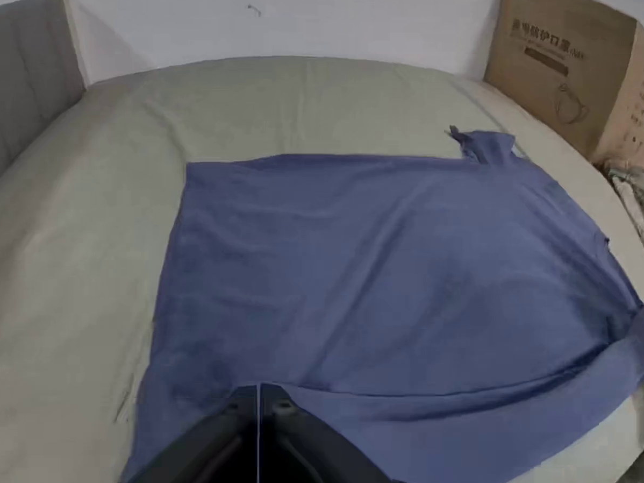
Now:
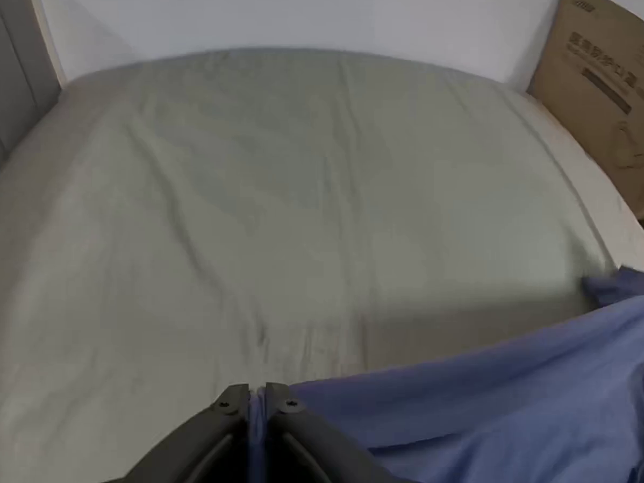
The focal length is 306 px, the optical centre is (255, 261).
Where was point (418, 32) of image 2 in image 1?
[376, 37]
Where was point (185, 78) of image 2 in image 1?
[186, 77]
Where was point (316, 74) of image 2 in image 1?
[287, 70]
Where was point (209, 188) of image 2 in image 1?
[200, 126]
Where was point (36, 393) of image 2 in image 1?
[61, 231]
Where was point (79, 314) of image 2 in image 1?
[103, 188]
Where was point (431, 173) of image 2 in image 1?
[366, 116]
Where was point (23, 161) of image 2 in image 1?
[58, 130]
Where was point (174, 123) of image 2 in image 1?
[177, 100]
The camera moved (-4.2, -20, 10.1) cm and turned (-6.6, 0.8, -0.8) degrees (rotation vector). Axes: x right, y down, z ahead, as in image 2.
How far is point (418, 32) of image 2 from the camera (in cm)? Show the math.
Match in image 1: (376, 37)
Lens distortion: too large to triangulate
Depth ≈ 60.6 cm
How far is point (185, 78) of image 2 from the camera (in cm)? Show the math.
Match in image 1: (186, 77)
Lens distortion: too large to triangulate
Depth ≈ 55.4 cm
